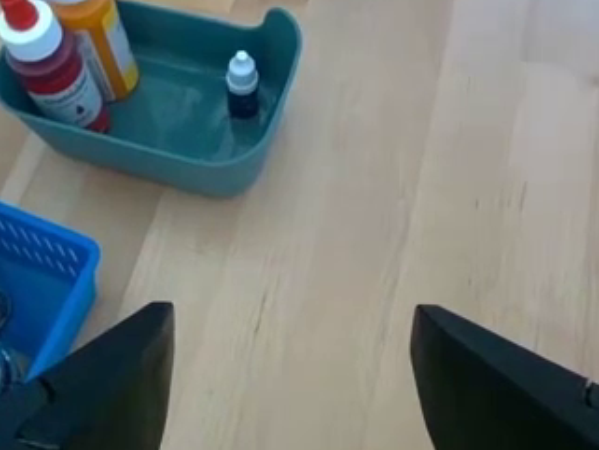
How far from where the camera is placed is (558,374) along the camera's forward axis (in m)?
0.081

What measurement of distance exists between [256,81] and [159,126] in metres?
0.068

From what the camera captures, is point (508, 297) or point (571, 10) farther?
point (571, 10)

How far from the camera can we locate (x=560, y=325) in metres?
0.328

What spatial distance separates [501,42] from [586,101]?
6.3 centimetres

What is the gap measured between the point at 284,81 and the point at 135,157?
9.2cm

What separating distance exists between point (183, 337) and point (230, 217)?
7.3 centimetres

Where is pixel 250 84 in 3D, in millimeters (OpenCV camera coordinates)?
(-28, -78, 337)

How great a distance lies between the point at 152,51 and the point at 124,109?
0.043 m

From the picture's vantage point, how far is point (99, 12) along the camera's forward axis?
0.994 feet

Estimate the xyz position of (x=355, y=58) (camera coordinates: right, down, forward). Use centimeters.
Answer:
(3.4, -10.5, 38.8)

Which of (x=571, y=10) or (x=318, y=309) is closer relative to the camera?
(x=318, y=309)

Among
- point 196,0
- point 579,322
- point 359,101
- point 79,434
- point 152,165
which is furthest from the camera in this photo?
point 196,0

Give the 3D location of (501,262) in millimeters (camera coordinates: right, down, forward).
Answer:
(108, 20, 340)

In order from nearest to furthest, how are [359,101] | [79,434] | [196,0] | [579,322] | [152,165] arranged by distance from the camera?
[79,434] < [152,165] < [579,322] < [359,101] < [196,0]

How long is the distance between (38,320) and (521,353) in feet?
0.930

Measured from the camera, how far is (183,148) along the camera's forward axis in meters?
0.355

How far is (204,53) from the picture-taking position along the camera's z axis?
1.208 feet

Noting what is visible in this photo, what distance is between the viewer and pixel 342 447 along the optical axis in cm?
30.0

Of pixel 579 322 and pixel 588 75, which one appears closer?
pixel 579 322

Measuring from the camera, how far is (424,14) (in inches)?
15.90

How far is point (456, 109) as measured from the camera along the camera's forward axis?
1.236 feet

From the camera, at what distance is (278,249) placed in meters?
0.337
